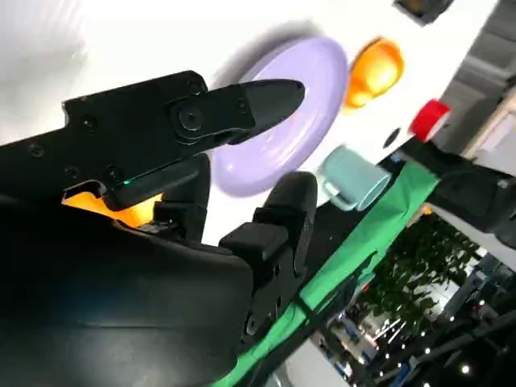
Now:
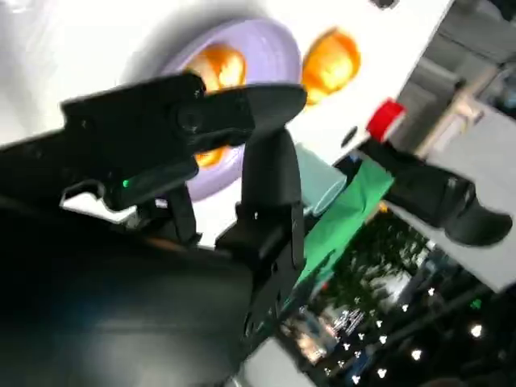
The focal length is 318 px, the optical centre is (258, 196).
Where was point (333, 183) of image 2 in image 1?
[377, 181]
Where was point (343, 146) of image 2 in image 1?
[385, 147]
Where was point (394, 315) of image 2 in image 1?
[440, 327]
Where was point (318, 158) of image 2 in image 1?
[361, 158]
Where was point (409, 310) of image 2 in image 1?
[456, 321]
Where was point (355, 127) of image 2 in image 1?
[398, 128]
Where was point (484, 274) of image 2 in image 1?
out of view
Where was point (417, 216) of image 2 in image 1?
[464, 219]
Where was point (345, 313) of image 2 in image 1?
[386, 322]
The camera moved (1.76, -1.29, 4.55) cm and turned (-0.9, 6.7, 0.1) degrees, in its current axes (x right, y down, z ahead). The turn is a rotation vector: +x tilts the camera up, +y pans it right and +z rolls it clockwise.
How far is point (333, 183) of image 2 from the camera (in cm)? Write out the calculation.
In image 1: (377, 181)
Lens distortion: small
Without the rotation = (377, 181) rotated by (0.9, -6.7, -0.1) degrees = (336, 176)
Shift in y = 176 − 183 = -7 px, too small to triangulate
Depth by eye ≈ 47.7 cm
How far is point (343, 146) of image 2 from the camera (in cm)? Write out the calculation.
In image 1: (385, 147)
Lens distortion: small
Without the rotation = (385, 147) rotated by (0.9, -6.7, -0.1) degrees = (344, 144)
Shift in y = 144 − 146 = -2 px, too small to triangulate
Depth by eye ≈ 74.3 cm
